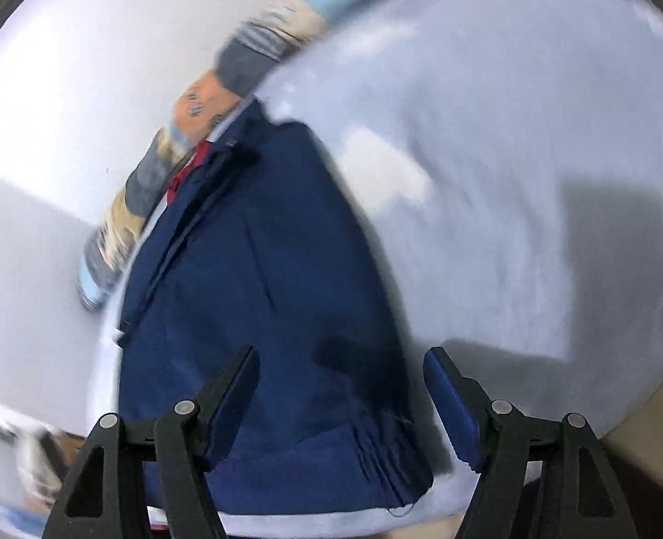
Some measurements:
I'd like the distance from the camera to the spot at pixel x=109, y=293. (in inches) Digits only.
35.2
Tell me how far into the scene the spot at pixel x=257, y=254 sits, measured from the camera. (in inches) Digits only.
8.9
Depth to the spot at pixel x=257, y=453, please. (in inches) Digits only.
6.0
